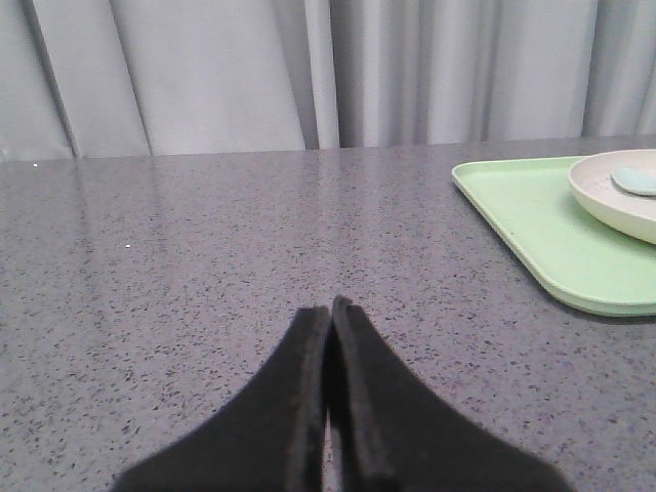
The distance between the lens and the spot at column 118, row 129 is 0.629 m.
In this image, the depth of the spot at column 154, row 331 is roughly 0.280 m.
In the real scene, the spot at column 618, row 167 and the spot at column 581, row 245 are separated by 0.148 m, point to point.
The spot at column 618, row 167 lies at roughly 0.452 m from the camera.
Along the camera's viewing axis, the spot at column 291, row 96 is 0.624 m out.
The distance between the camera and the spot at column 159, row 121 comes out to 0.627 m.
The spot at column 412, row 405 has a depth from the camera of 0.075 m.
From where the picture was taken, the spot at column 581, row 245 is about 0.349 m away.
